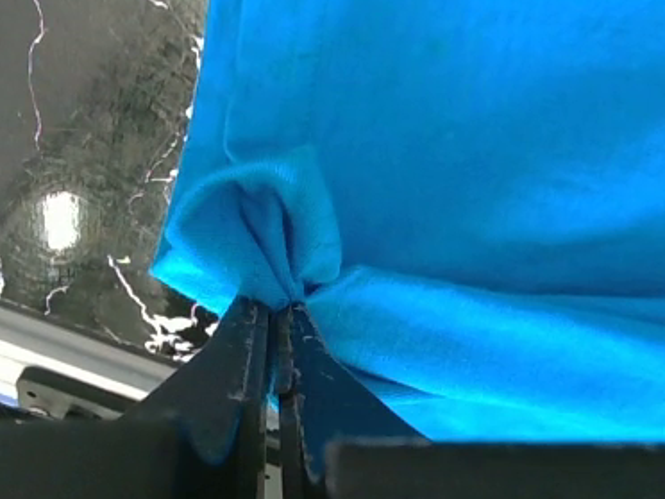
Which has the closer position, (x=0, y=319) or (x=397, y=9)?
(x=397, y=9)

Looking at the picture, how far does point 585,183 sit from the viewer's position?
0.200 m

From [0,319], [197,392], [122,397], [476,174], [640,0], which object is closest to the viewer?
[197,392]

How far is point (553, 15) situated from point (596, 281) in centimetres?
7.9

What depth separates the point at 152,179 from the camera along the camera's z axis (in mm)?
264

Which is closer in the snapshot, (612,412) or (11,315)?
(612,412)

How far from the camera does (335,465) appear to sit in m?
0.039

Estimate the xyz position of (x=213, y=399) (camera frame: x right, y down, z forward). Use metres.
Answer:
(-0.015, 0.019, 0.087)

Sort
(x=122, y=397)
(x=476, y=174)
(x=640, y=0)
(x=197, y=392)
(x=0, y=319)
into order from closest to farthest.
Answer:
(x=197, y=392) → (x=640, y=0) → (x=476, y=174) → (x=0, y=319) → (x=122, y=397)

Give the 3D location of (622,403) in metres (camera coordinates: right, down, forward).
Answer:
(0.087, 0.046, 0.217)

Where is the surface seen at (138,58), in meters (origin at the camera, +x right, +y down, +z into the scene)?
(-0.065, -0.064, 0.226)

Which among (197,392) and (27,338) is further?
(27,338)

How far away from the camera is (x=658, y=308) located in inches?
8.32

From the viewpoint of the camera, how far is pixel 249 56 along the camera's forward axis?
19.0cm

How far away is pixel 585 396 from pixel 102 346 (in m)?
0.246

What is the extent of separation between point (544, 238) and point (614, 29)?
0.060 m

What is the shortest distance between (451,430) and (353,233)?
7.3 cm

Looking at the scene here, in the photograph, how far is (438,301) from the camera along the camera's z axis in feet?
0.679

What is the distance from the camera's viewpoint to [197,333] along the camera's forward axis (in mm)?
330

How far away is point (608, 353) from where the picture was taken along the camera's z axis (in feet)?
0.685

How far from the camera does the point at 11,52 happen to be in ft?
0.767

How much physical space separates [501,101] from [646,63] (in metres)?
0.037

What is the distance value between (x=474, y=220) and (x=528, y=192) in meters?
0.017
